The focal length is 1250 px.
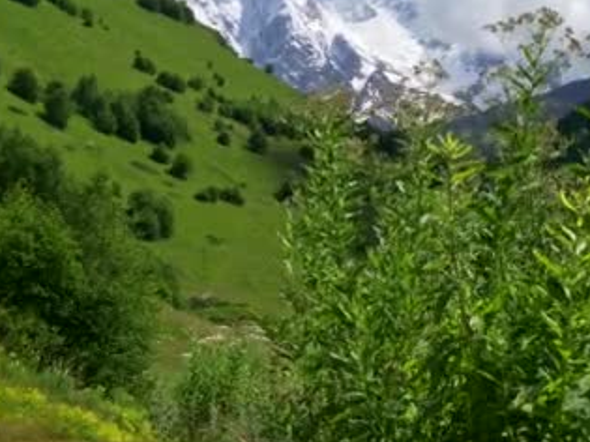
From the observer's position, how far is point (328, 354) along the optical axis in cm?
676

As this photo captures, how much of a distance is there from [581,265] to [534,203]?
2.74 ft

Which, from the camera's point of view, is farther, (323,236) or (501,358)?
(323,236)

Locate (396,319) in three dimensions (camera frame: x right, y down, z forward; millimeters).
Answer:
(527, 513, 6505)

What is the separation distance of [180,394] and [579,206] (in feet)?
81.2

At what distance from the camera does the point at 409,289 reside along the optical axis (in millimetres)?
6503

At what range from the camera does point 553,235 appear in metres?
6.07

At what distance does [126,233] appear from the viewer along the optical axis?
49040 millimetres

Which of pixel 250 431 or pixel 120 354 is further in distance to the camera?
pixel 120 354

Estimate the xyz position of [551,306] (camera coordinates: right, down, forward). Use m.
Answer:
(1.19, 0.40, 5.71)

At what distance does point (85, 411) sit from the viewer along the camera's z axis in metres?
33.5

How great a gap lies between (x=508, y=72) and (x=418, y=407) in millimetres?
1904

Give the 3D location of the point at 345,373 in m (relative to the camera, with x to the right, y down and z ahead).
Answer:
(0.27, 0.80, 6.56)

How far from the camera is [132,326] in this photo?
42.2 m

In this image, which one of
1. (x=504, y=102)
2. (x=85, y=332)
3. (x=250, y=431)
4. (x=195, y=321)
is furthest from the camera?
(x=195, y=321)

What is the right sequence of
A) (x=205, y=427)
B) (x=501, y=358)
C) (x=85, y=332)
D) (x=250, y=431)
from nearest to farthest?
(x=501, y=358), (x=250, y=431), (x=205, y=427), (x=85, y=332)

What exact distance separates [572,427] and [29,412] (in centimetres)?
2577

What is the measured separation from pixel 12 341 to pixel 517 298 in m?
33.0

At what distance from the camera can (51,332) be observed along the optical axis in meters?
39.5

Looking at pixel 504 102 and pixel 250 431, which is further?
pixel 250 431

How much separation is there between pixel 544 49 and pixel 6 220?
3588 centimetres

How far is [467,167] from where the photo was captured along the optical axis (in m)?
6.97

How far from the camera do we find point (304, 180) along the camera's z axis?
836 cm
